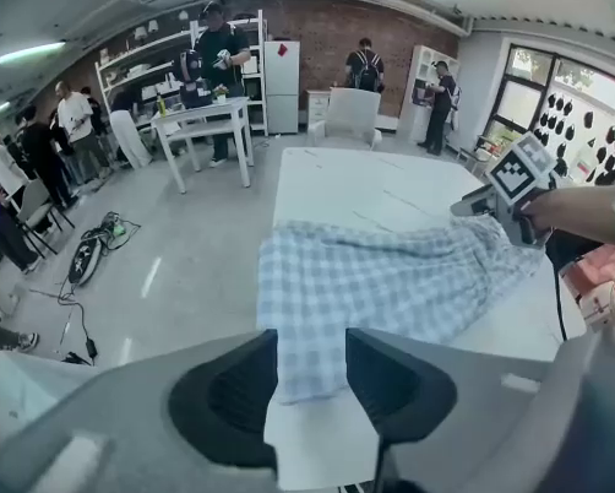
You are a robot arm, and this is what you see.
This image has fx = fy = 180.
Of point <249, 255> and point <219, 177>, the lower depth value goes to point <249, 255>.
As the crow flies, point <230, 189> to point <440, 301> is 6 ft.
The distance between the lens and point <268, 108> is 8 ft.
